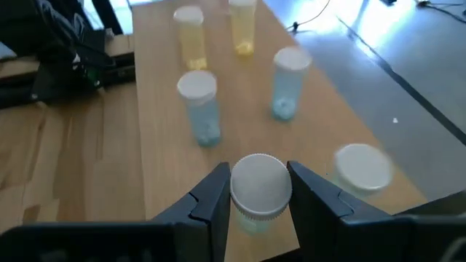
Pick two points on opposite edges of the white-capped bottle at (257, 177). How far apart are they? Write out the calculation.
Real size: about 2.8 cm
Edge pixels: (251, 154), (270, 221)
Size in pixels = sqrt((270 - 251)^2 + (221 - 154)^2) = 70 px
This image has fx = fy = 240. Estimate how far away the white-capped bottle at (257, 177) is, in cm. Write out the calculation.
Depth = focal length * real size / size in pixels = 240 * 2.8 / 70 = 9.6 cm
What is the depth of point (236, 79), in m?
0.248
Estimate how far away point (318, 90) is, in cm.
23.4
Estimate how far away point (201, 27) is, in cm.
22.5
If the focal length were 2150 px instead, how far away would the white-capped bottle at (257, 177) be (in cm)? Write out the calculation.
Depth = focal length * real size / size in pixels = 2150 * 2.8 / 70 = 86.0 cm
